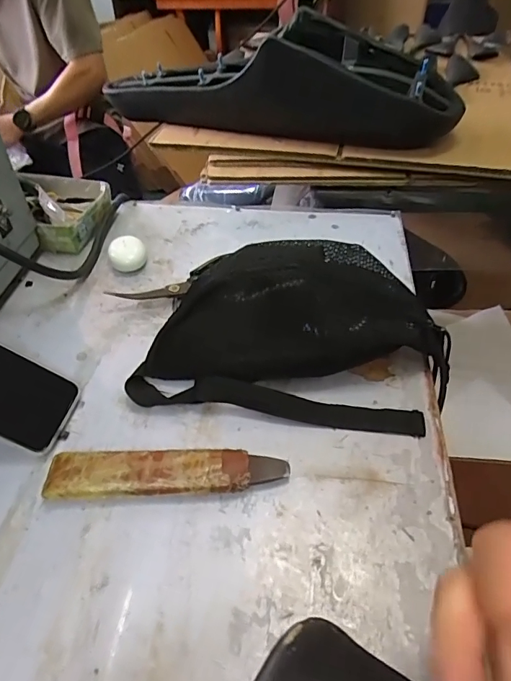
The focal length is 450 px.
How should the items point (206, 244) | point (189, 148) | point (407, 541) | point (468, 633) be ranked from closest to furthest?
point (468, 633)
point (407, 541)
point (206, 244)
point (189, 148)

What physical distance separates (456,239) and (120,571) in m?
0.96

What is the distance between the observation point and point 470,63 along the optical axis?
35.00 inches

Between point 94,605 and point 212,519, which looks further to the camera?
point 212,519

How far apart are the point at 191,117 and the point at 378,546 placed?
679 mm

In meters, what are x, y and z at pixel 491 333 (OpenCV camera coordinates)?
(0.458, -0.015, 0.899)

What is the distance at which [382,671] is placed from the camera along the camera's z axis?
0.20 meters

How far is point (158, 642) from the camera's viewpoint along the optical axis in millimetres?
293

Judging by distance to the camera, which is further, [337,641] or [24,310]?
[24,310]

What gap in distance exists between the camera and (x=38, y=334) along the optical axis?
48.1 cm

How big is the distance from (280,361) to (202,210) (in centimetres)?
32.6

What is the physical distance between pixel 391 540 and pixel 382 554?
13mm

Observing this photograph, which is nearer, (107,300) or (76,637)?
(76,637)

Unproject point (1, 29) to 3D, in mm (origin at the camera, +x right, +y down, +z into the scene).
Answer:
(-680, -833, 1181)

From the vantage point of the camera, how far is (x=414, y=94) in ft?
1.95

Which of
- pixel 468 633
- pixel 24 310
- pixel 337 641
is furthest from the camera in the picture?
pixel 24 310

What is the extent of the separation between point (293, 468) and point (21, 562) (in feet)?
0.70

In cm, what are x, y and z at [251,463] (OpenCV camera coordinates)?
(-0.4, 9.9, 37.0)

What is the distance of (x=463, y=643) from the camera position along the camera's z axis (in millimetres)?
180

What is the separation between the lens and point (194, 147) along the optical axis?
693mm

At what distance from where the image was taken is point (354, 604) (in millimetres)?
309

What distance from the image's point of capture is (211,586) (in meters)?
0.32

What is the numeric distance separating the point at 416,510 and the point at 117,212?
0.55 meters
